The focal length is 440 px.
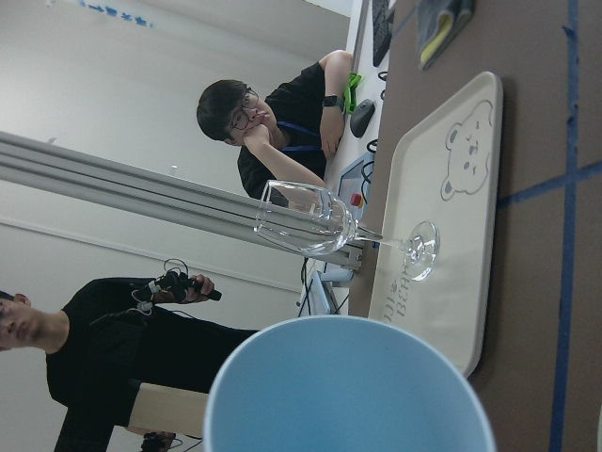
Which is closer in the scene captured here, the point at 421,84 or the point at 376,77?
the point at 421,84

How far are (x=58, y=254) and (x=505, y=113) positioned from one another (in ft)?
7.82

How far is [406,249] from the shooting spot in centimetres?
50.9

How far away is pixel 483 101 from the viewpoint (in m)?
0.47

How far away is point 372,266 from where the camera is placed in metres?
0.64

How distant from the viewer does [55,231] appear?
7.575 feet

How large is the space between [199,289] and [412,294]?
97.7cm

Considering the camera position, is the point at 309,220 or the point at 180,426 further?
the point at 180,426

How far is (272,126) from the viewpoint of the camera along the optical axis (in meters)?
1.41

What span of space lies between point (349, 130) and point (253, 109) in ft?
1.02

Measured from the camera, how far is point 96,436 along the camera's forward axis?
3.525 feet

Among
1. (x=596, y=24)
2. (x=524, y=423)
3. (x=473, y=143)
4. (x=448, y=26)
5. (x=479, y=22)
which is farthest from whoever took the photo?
(x=448, y=26)

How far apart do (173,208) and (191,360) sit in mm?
981

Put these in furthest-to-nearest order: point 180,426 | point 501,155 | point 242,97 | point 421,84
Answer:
point 242,97 → point 180,426 → point 421,84 → point 501,155

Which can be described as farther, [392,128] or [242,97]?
[242,97]

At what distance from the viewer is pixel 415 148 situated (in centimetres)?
60.0

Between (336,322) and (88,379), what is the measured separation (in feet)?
3.64

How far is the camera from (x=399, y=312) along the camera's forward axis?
0.53 metres

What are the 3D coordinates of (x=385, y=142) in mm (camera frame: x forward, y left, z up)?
(718, -137, 141)

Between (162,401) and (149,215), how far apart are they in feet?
2.33

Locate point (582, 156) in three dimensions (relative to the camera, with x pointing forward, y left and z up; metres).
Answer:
(0.324, -0.209, 0.053)

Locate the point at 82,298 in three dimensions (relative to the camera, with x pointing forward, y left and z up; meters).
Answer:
(1.561, 0.782, -0.251)

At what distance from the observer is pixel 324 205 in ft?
1.49
